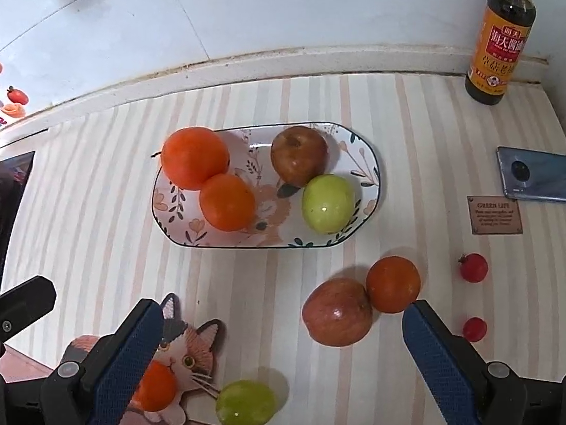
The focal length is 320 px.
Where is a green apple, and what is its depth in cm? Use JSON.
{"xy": [328, 202], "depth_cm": 30.7}
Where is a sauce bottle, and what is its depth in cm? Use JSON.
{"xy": [511, 12], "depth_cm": 23.1}
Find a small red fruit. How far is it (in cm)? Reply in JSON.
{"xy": [474, 268], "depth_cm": 28.5}
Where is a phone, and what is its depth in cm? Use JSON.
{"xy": [531, 175], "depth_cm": 31.8}
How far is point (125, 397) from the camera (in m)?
0.07
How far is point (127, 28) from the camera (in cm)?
36.5
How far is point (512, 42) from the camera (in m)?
0.26
